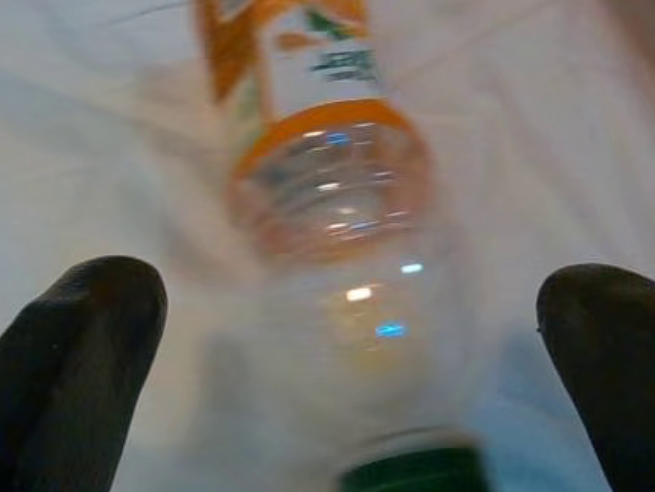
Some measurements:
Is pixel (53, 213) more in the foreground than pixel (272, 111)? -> nope
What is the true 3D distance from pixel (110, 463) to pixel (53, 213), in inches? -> 5.2
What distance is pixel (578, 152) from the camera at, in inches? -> 7.9
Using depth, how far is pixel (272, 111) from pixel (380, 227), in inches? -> 1.6
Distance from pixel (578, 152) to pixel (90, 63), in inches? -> 6.9
